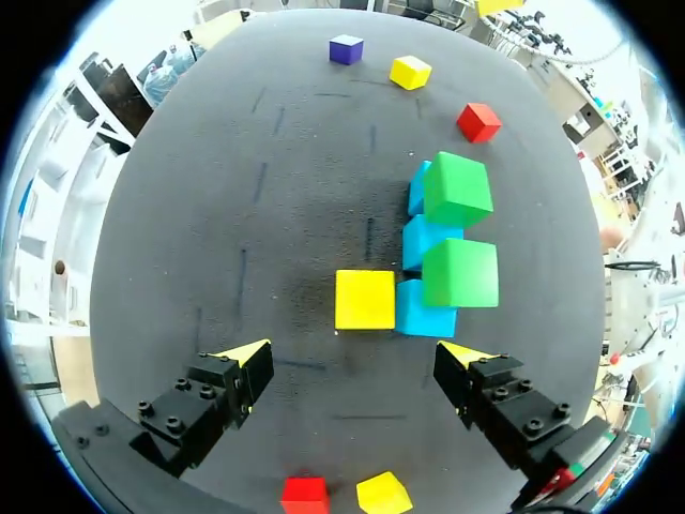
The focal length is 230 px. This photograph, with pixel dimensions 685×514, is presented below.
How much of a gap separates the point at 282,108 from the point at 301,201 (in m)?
0.11

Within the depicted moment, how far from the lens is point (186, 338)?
12.5 centimetres

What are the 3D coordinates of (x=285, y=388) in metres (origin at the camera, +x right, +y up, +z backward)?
(-0.044, -0.083, -0.127)

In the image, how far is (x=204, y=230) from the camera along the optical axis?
142 mm

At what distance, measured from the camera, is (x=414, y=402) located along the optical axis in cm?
13.1

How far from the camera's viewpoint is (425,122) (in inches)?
7.02

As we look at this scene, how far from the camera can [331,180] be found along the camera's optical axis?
157mm

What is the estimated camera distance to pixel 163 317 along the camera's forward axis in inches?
4.93

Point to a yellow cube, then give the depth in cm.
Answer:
(364, 300), 11.2 cm

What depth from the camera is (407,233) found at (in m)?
0.14

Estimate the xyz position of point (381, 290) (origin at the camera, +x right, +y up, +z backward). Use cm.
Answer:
(1.5, -1.5, -11.3)

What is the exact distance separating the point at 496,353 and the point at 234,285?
202 millimetres

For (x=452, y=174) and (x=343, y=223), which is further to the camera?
(x=343, y=223)

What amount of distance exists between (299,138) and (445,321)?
0.17 meters

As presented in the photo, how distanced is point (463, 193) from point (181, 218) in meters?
0.20

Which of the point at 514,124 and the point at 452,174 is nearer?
the point at 452,174

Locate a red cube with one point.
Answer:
(305, 495)

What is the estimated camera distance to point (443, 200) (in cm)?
9.7
